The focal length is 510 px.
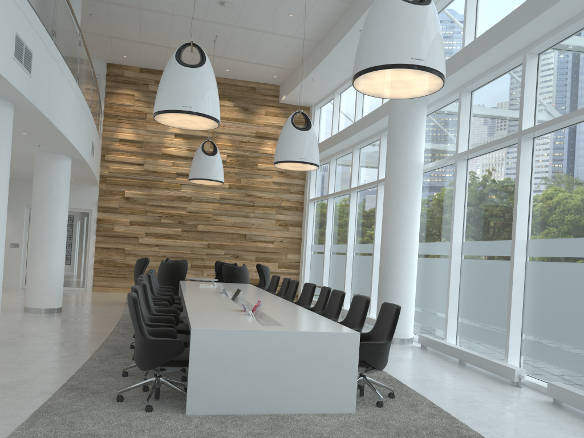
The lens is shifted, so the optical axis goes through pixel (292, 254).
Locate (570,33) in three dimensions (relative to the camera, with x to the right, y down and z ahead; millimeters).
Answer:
(3269, -2595, 5947)

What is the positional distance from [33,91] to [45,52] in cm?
79

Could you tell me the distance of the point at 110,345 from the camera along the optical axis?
22.7 feet

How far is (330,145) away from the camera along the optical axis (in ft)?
43.4

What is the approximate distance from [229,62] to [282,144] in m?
6.11

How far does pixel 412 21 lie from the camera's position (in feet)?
14.6

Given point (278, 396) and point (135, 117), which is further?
point (135, 117)

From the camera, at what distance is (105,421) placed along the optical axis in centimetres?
394

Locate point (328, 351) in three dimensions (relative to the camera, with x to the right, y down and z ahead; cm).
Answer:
(33, 87, 450)

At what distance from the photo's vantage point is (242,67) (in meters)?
14.5

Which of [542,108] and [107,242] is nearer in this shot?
[542,108]

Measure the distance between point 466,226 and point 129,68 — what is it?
448 inches

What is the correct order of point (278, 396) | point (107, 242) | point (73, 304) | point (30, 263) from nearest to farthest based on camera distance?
1. point (278, 396)
2. point (30, 263)
3. point (73, 304)
4. point (107, 242)

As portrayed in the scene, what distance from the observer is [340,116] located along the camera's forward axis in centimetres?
1419

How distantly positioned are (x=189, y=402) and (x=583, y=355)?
13.8ft

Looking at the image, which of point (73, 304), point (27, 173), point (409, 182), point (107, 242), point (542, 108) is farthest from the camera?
point (107, 242)

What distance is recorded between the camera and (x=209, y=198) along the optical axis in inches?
606

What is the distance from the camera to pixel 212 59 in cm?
1401

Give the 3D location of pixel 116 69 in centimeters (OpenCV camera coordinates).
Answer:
(-515, -540, 1484)

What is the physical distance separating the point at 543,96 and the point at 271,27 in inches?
287

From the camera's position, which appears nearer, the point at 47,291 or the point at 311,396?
the point at 311,396

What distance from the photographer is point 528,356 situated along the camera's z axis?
6.37 metres

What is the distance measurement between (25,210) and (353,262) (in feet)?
31.0
